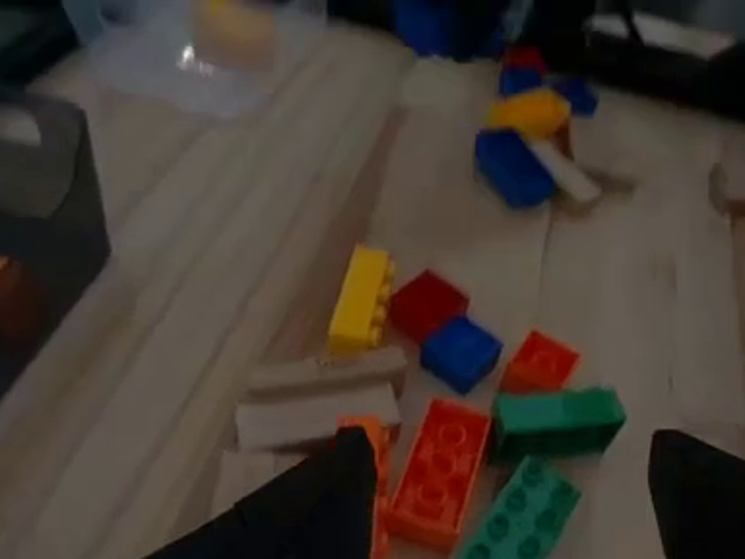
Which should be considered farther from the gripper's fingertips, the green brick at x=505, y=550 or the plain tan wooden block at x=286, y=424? The plain tan wooden block.
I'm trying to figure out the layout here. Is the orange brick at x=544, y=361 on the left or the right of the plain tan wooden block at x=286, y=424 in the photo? Right.
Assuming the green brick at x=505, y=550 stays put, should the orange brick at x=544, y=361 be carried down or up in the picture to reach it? Down.
